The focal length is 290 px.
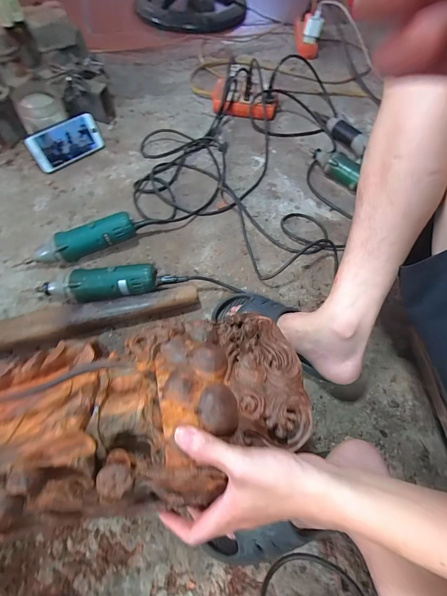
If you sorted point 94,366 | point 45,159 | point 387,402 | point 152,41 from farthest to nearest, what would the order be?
point 152,41
point 45,159
point 387,402
point 94,366

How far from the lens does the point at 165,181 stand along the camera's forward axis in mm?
692

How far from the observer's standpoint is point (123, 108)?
812 millimetres

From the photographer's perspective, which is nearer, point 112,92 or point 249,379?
point 249,379

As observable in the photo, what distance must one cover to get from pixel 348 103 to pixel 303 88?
0.465 feet

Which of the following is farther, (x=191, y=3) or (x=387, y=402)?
(x=191, y=3)

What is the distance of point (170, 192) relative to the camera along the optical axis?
67.8 cm

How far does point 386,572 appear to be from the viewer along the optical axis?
0.848 ft

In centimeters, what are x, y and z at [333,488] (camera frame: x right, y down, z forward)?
(8.7, 15.1, 23.2)

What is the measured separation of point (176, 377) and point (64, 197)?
0.575 metres

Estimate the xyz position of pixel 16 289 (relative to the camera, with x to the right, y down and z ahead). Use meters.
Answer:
(-0.384, -0.015, 0.546)

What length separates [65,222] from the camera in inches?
24.61

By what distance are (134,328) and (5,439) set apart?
264 millimetres

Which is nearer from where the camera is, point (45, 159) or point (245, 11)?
point (45, 159)

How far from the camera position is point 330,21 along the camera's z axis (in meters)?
1.016

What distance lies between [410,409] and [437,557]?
0.309 metres

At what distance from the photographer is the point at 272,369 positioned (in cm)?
29.8

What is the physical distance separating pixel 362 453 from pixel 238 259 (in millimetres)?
386

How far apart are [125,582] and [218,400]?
0.969ft

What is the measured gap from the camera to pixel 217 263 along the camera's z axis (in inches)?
23.50

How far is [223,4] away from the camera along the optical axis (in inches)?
49.24

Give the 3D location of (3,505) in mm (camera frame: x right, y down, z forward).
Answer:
(-178, 168, 238)

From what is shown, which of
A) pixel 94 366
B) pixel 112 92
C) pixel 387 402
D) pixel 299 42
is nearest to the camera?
pixel 94 366
